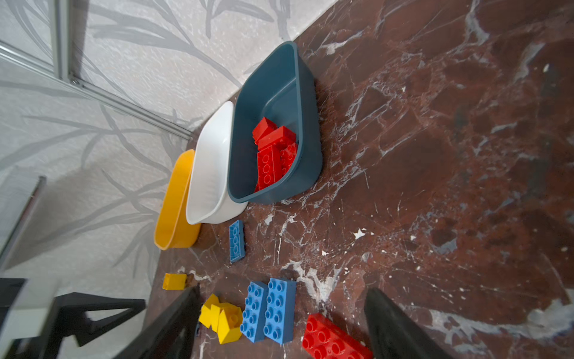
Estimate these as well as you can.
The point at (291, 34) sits 0.478m from the camera.
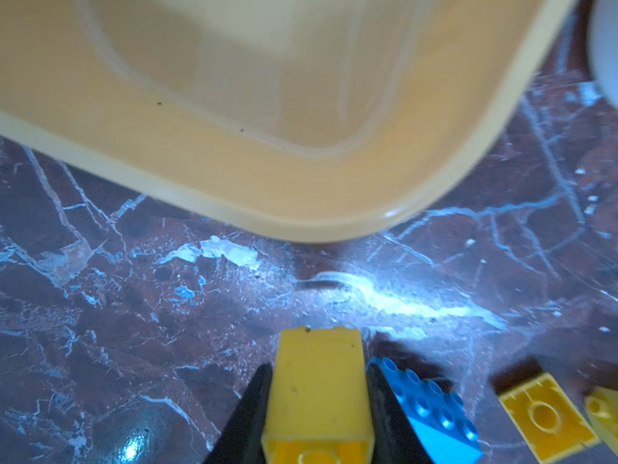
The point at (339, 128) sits 0.120m from the camera.
